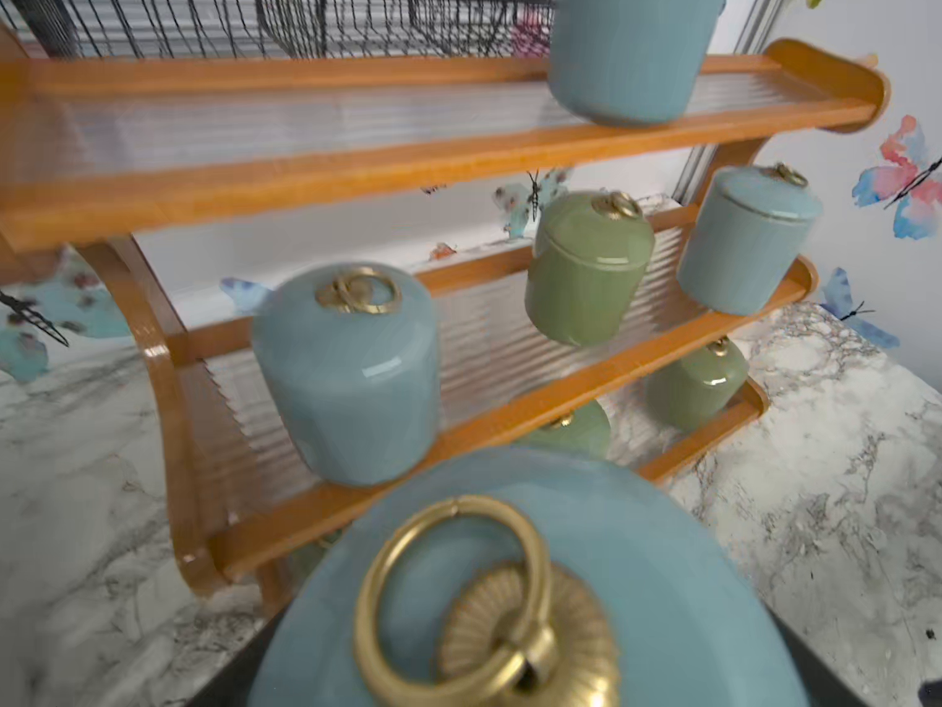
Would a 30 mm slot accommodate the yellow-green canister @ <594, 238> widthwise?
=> Nope
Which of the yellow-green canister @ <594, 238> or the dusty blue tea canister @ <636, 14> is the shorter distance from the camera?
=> dusty blue tea canister
